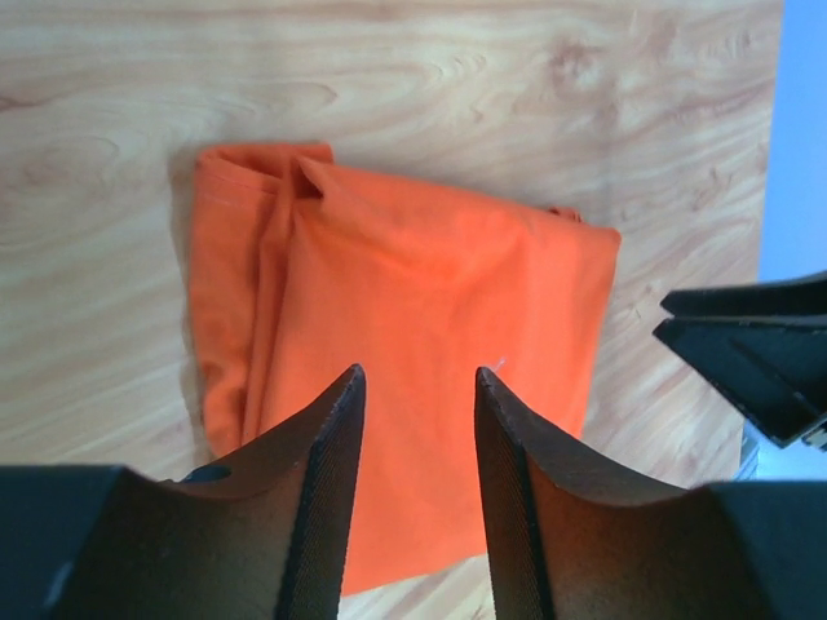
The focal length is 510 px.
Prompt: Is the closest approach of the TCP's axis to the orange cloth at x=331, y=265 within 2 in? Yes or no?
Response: Yes.

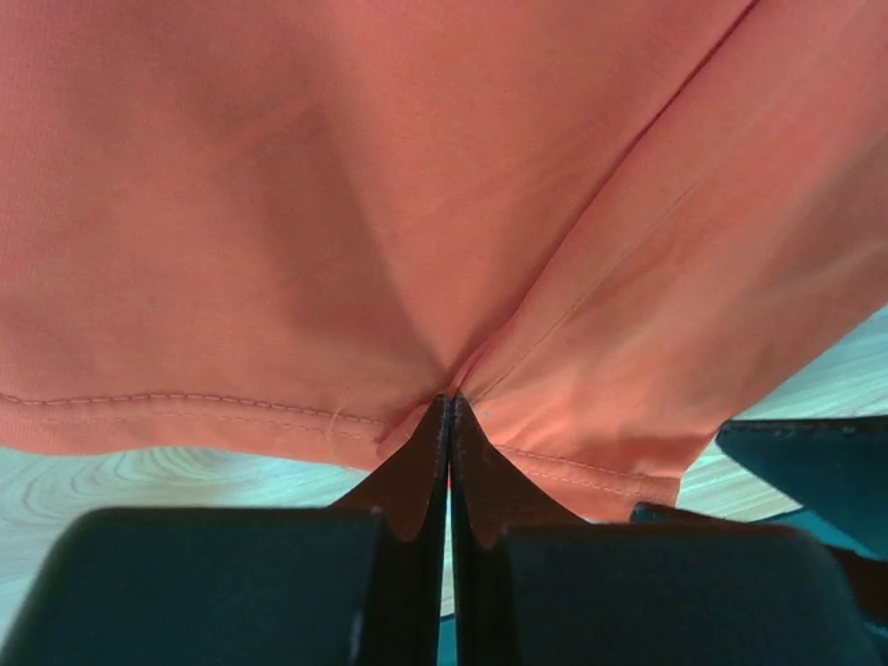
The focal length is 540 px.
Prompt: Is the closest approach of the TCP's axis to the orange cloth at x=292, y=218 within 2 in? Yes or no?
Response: No.

